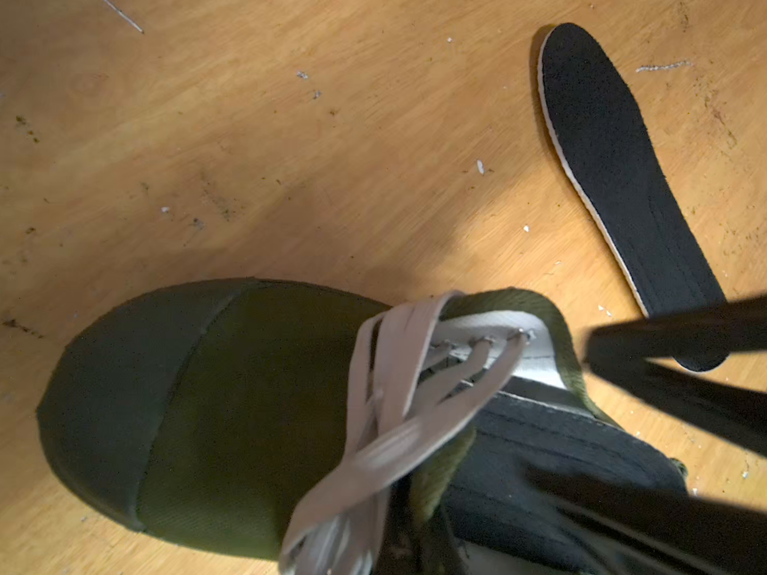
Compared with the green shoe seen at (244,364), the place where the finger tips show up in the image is lower.
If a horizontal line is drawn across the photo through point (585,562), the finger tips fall above it.
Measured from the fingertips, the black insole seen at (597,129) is 249 mm away.
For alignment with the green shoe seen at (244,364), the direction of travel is left.
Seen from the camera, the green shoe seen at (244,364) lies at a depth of 123 mm.
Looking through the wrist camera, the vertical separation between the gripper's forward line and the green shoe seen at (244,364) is 14 mm up.
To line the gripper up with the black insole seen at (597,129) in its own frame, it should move 128 mm right and 80 mm up.
